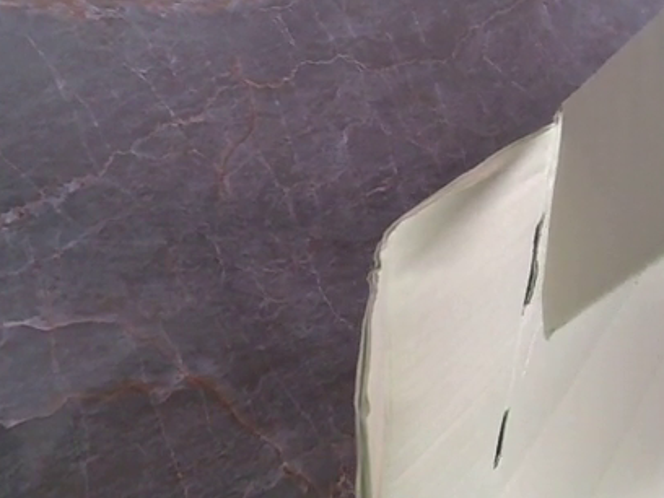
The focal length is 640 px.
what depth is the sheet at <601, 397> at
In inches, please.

8.7 in.

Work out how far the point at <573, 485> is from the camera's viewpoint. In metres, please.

0.200 m.

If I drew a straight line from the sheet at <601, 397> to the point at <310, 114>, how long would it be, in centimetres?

14.1 cm.

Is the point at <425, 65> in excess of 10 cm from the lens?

Yes.

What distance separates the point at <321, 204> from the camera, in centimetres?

19.5 cm.

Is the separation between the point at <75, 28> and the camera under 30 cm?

Yes.

